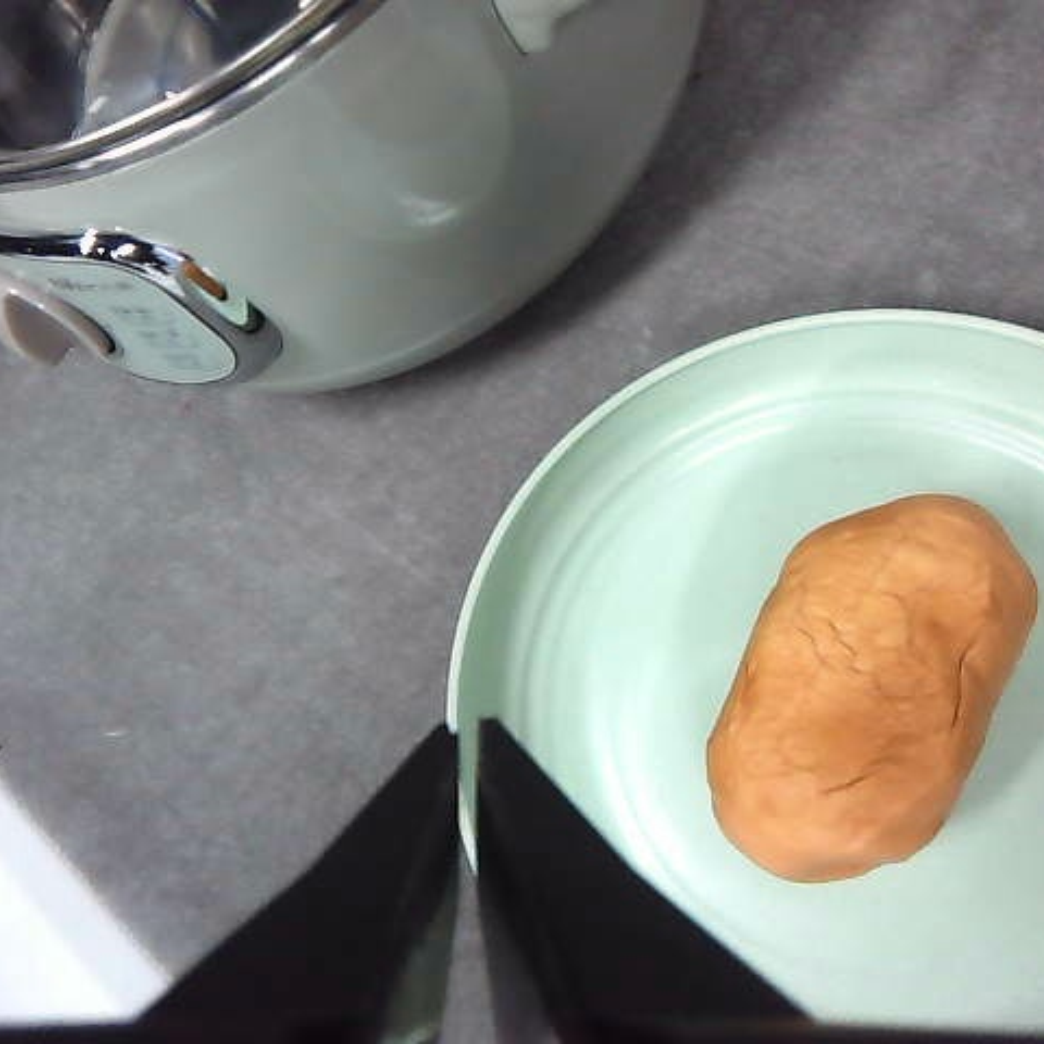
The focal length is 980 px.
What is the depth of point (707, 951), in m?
0.075
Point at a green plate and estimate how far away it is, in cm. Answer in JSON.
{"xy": [631, 560], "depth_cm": 28.0}
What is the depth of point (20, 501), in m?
0.382
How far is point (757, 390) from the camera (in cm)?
26.9
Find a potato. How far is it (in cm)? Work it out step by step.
Location: (897, 614)
Endpoints: (786, 878), (947, 497)
Size in pixels = √((947 − 786)² + (878 − 497)²) = 414 px
Actual size ≈ 8.8 cm
Distance from the camera = focal length × actual size ÷ size in pixels = 980 × 8.8 ÷ 414 = 20.8 cm
